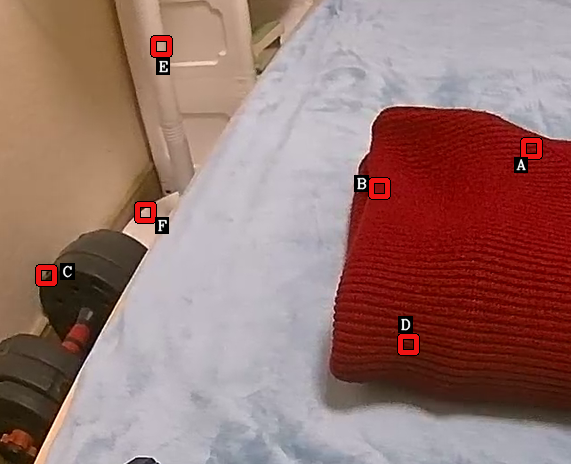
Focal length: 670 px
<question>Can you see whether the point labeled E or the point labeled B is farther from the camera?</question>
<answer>the point labeled E</answer>
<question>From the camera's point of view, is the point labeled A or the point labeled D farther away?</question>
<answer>the point labeled A</answer>
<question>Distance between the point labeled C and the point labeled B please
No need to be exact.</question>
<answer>0.72 metres</answer>
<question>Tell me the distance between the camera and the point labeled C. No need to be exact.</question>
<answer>1.01 metres</answer>
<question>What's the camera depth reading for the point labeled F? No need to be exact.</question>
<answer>1.32 metres</answer>
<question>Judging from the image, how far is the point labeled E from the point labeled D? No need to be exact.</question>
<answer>0.80 metres</answer>
